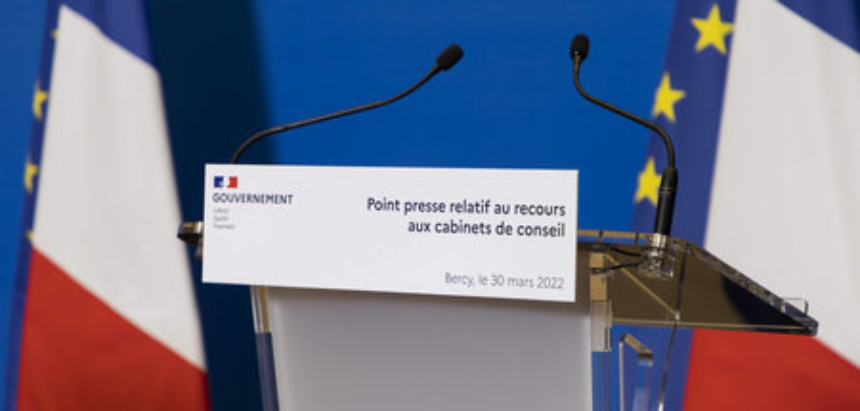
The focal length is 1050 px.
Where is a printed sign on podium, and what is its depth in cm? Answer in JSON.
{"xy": [394, 230], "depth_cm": 120.4}
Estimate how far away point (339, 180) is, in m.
1.21
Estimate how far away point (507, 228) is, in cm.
117.1
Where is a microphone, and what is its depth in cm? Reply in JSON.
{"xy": [440, 65], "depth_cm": 156.3}
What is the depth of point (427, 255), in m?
1.19
